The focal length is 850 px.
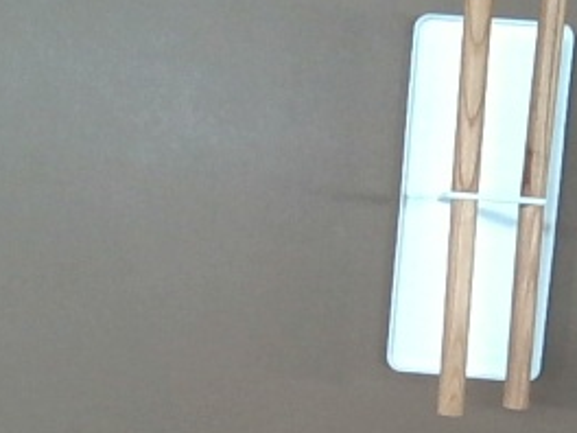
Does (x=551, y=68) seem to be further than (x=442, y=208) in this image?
No

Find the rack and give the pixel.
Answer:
[481, 197]

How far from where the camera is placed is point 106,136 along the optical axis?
61.7cm

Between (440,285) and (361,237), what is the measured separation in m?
0.064

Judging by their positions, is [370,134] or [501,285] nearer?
[501,285]

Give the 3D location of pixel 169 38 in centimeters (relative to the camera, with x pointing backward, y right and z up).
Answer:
(-61.1, -8.0, 12.0)

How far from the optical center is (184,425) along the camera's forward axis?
0.608 metres

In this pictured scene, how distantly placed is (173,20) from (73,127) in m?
0.102

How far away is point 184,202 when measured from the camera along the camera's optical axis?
1.997 ft

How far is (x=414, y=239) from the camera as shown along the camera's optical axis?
0.579 m

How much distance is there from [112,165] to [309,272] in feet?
0.514

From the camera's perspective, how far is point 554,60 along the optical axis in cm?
46.8

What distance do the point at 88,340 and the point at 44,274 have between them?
0.183 feet

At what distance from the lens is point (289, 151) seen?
598 mm

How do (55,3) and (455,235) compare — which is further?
(55,3)

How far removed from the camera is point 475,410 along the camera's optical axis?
57.6 centimetres

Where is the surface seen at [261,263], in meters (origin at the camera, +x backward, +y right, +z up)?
(-0.600, -0.018, -0.034)

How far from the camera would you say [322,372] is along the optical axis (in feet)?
1.945
